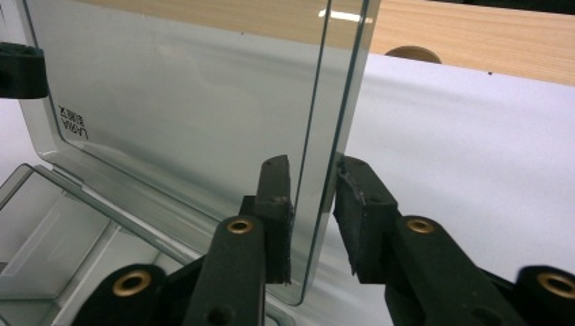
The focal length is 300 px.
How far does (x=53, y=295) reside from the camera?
184mm

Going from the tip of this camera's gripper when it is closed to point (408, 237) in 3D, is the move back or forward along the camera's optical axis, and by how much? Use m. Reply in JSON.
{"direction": "back", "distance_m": 0.047}

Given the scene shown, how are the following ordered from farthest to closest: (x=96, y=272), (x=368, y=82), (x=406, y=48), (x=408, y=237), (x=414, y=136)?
1. (x=406, y=48)
2. (x=368, y=82)
3. (x=414, y=136)
4. (x=96, y=272)
5. (x=408, y=237)

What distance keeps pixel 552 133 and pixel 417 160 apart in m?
0.076

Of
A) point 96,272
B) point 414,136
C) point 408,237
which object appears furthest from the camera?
point 414,136

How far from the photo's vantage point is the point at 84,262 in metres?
0.194

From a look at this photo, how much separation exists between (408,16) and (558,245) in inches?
8.50

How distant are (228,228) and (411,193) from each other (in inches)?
5.27

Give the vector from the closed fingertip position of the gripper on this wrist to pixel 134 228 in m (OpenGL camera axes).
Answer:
(-0.091, -0.029, -0.046)

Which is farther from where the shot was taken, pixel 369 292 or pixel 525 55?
pixel 525 55

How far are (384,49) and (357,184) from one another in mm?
216

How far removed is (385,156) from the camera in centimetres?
18.4

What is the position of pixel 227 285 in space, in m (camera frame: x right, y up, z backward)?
(-0.010, -0.022, -0.052)

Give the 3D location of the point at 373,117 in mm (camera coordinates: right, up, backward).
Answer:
(59, 30, -199)

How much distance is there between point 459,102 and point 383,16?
13.3 cm

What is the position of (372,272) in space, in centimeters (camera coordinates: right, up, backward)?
(2.2, -2.8, -7.6)

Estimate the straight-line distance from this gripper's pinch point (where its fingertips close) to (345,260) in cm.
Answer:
7.3

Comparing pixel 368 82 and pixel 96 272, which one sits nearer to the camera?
pixel 96 272

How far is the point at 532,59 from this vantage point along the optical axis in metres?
0.224

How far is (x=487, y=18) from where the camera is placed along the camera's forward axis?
0.822ft

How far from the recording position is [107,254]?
0.492 ft

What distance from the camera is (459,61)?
236mm

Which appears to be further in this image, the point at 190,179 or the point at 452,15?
the point at 452,15

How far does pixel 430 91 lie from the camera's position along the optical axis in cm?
19.8

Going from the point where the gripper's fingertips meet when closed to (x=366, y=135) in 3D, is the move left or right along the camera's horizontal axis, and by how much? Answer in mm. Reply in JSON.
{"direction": "right", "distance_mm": 44}

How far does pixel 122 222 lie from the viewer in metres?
0.156

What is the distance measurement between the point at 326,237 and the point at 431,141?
8.8 cm
